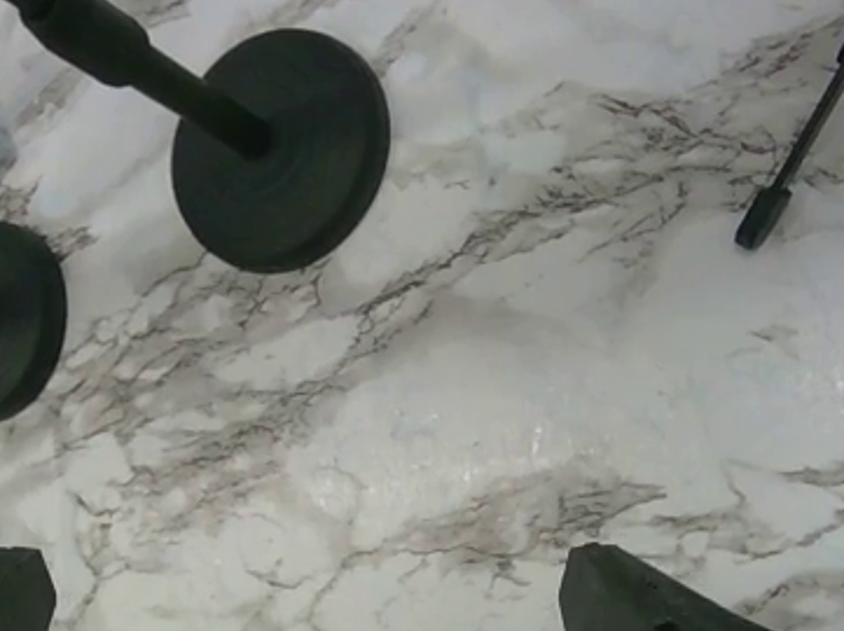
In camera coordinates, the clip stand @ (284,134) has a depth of 0.401 meters.
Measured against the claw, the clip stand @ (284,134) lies left.
